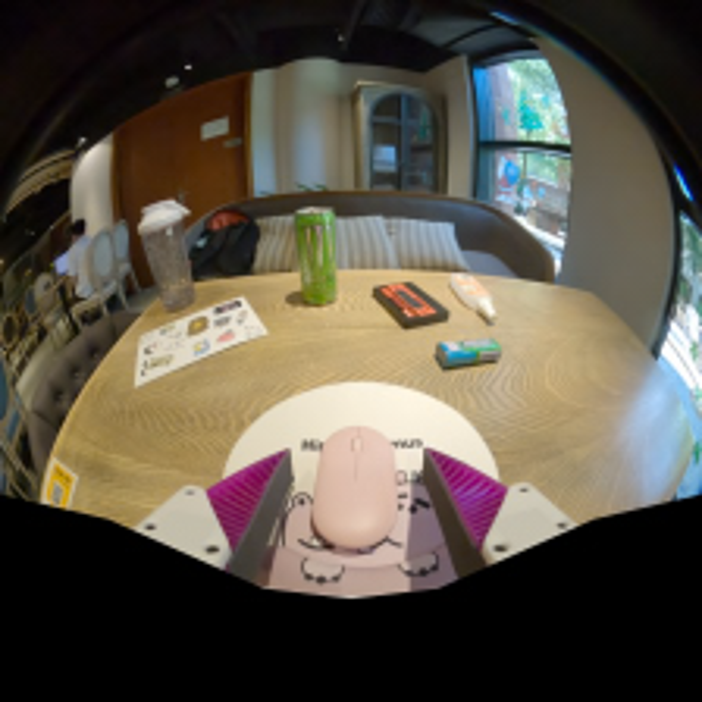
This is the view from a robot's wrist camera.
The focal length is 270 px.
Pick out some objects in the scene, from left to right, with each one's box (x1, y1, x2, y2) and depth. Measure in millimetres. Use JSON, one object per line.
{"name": "sticker sheet", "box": [135, 298, 266, 385], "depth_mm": 368}
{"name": "clear plastic tumbler", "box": [138, 201, 194, 313], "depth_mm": 341}
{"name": "black backpack", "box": [188, 210, 260, 282], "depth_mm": 1127}
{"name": "white oval placemat", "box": [223, 382, 498, 495], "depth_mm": 244}
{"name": "striped cushion", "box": [254, 216, 298, 276], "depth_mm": 1200}
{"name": "green drink can", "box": [295, 207, 335, 304], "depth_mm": 359}
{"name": "pink computer mouse", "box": [310, 426, 398, 548], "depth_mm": 167}
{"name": "striped cushion", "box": [335, 216, 398, 270], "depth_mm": 1129}
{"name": "glass door cabinet", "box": [354, 85, 445, 194], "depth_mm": 1871}
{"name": "black red cassette tape", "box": [373, 282, 448, 329], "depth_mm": 407}
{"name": "striped cushion", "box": [385, 219, 470, 273], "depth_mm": 1120}
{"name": "blue green small packet", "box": [436, 338, 501, 367], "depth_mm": 300}

